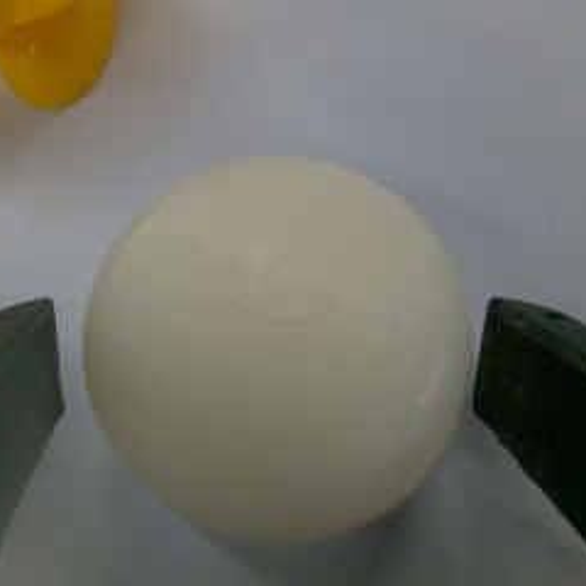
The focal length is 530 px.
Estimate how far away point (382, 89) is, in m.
0.134
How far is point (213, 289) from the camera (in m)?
0.088
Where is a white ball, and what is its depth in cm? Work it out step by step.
Position in the image: (279, 340)
Edges: (143, 213), (416, 485)
Span in pixels = sqrt((416 - 143)^2 + (485 - 213)^2) = 385 px
True span ≈ 6.5 cm
Depth = focal length * true span / span in pixels = 530 * 6.5 / 385 = 8.9 cm
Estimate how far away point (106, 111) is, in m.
0.144
